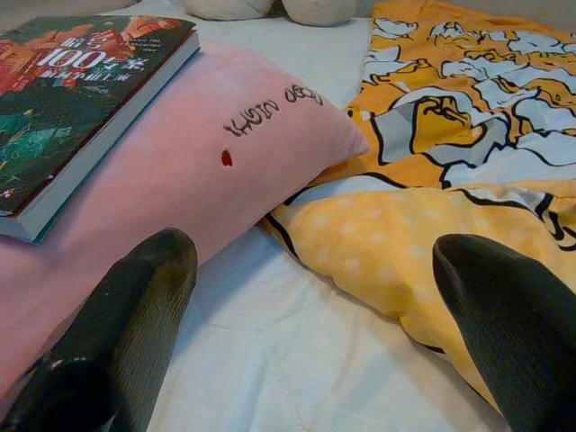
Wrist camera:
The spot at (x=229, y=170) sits 23.3 centimeters from the camera.
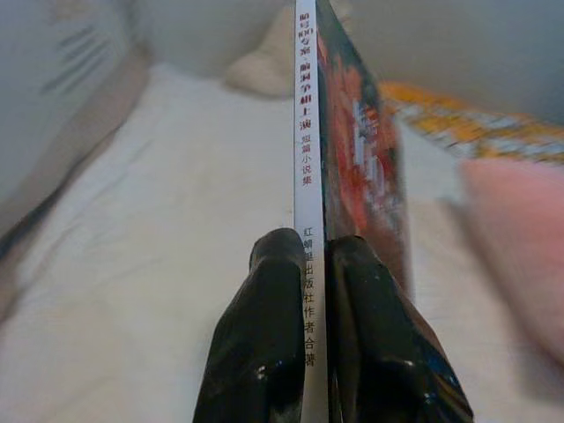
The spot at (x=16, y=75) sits 40.0 centimeters from the camera.
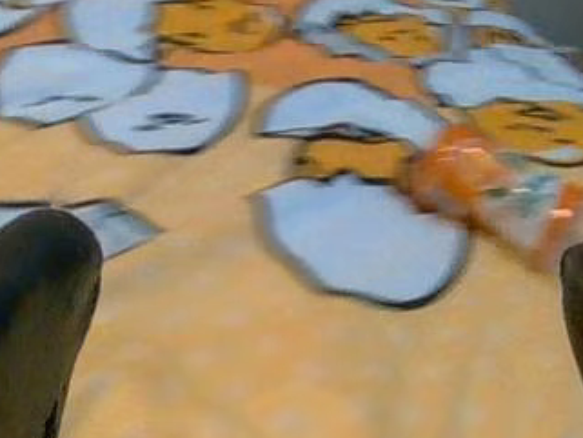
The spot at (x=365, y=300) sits 36.3 centimeters from the camera.
